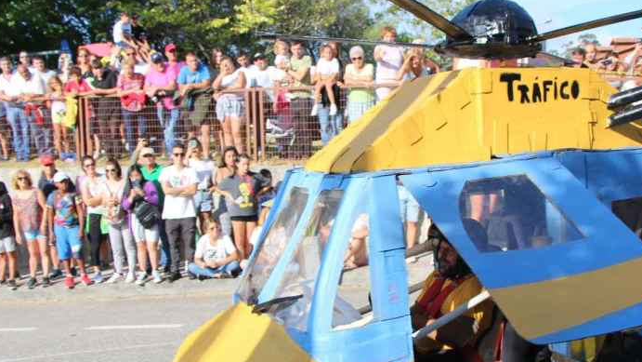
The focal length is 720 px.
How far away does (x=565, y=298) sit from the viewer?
146 inches

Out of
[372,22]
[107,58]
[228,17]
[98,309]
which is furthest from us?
[372,22]

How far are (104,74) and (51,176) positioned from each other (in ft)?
9.18

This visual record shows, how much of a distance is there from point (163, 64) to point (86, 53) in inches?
91.6

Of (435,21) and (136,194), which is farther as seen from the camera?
(136,194)

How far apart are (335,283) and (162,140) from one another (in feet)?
35.2

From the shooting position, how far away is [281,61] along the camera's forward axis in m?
13.9

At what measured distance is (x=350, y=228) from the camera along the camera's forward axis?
4.11 meters

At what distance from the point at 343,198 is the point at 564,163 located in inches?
58.2

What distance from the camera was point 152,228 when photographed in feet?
38.4

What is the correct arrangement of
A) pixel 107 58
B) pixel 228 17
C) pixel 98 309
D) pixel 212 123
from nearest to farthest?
pixel 98 309 → pixel 212 123 → pixel 107 58 → pixel 228 17

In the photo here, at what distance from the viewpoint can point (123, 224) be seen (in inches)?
469

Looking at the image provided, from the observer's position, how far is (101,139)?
14750mm

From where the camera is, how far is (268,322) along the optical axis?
4.32 meters

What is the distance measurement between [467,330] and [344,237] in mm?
1369

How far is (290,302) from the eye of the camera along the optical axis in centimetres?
429

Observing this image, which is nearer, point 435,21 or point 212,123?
point 435,21

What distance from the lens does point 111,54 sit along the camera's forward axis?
698 inches

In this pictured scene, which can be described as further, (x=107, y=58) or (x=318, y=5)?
(x=318, y=5)

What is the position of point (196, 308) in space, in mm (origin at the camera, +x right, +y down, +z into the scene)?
(-1699, 1746, 10010)

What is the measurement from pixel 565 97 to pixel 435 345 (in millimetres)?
1952

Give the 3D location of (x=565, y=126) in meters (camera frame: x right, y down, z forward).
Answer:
(1.68, -0.38, 4.88)

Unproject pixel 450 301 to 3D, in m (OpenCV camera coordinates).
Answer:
(0.92, 0.86, 5.06)
